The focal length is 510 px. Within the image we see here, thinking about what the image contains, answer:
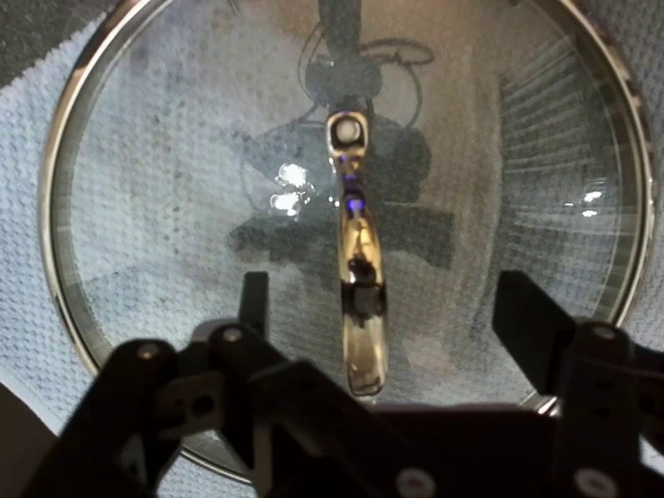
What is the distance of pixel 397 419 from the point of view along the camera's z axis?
3.70 inches

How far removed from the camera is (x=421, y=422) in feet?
0.310

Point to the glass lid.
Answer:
(173, 276)

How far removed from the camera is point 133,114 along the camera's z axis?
0.192m

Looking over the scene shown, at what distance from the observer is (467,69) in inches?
7.75

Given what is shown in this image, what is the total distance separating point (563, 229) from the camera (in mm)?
217

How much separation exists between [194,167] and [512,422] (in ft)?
0.500

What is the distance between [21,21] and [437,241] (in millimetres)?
184

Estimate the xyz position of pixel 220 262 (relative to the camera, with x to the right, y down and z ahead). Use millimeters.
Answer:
(-48, 6, 216)

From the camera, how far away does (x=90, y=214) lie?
0.203m

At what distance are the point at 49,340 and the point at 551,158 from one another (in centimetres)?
22.8

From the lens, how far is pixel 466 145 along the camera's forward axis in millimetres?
206

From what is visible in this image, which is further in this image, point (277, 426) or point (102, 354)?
point (102, 354)

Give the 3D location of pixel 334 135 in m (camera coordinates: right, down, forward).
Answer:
(0.001, -0.042, 0.187)

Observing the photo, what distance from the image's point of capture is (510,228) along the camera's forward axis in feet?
0.713

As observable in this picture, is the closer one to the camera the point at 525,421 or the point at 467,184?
the point at 525,421

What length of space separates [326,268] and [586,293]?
0.112m

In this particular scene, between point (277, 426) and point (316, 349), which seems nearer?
point (277, 426)
